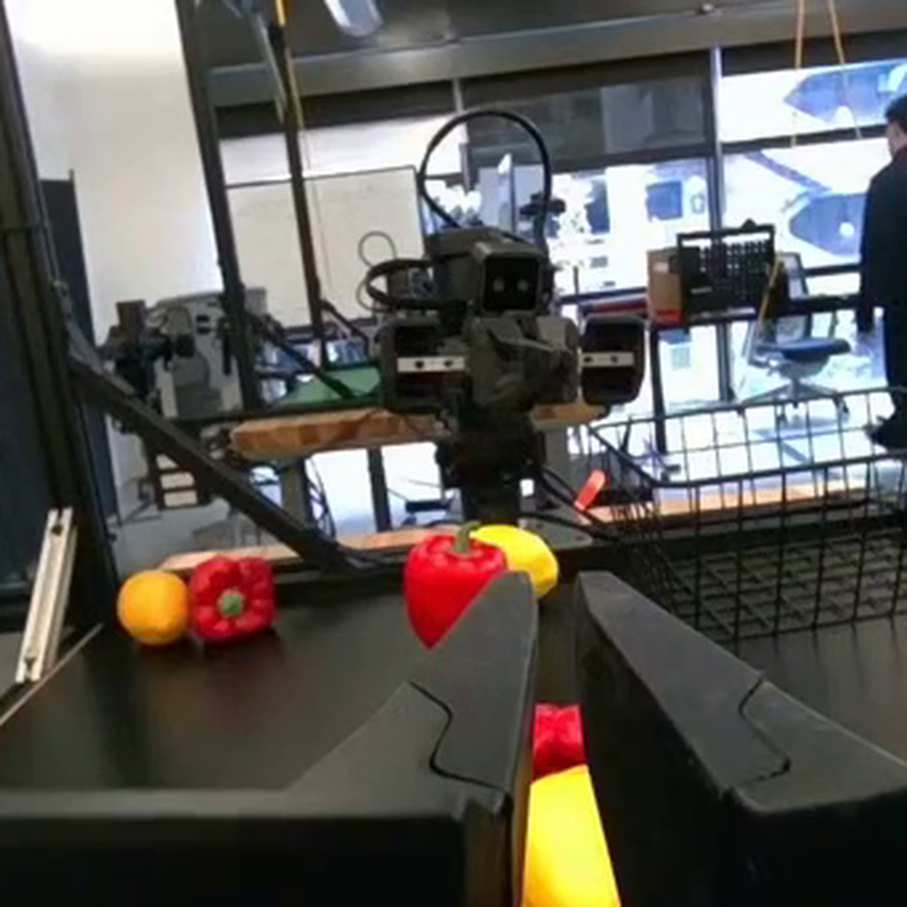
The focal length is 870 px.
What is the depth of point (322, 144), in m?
3.884
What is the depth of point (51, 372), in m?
0.720
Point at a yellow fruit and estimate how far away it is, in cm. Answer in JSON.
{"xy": [155, 592], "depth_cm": 68.6}
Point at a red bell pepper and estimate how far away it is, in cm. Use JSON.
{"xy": [232, 587], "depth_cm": 69.0}
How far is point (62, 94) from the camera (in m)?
3.497
